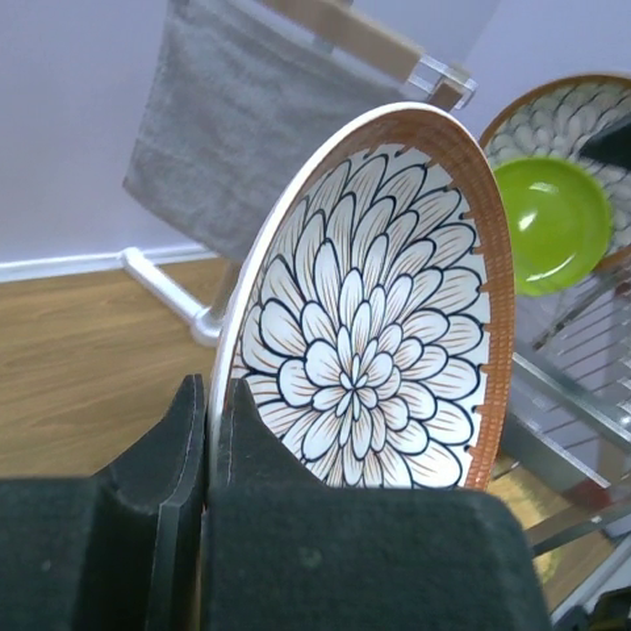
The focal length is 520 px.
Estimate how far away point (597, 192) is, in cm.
51.0
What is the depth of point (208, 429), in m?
0.103
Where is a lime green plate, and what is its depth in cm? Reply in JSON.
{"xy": [558, 207], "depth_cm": 53.6}
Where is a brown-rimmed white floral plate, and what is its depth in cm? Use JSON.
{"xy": [367, 334], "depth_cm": 21.9}
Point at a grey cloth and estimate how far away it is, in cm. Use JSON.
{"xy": [245, 101], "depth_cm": 47.7}
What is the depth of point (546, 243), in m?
0.551
